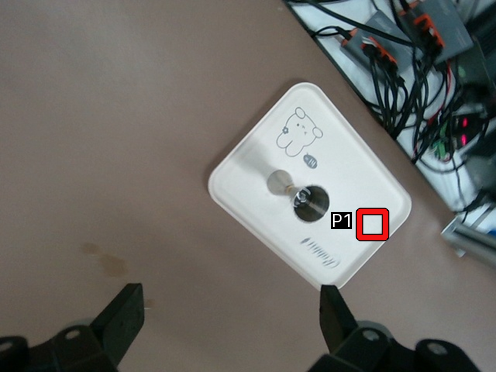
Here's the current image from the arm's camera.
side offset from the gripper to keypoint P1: Right by 222 millimeters.
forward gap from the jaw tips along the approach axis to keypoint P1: 356 millimeters.
